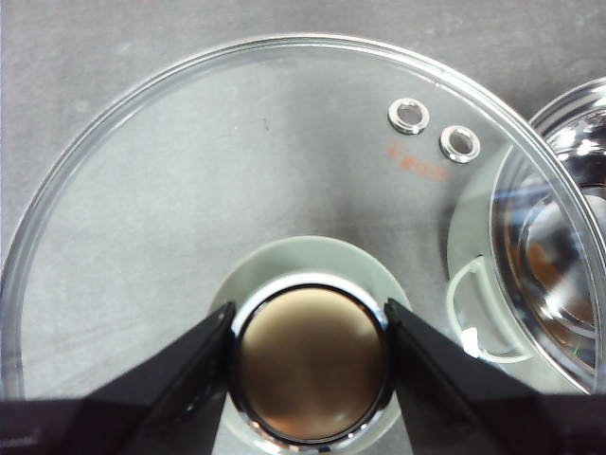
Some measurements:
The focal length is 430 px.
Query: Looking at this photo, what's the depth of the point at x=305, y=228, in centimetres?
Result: 45.0 centimetres.
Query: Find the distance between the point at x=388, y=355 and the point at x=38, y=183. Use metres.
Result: 0.517 metres.
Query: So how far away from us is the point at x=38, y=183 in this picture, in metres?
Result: 0.497 metres.
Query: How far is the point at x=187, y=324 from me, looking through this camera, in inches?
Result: 17.3 inches.
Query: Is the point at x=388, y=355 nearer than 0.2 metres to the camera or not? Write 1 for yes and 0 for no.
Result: 1
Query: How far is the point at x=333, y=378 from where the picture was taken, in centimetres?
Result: 10.6 centimetres.
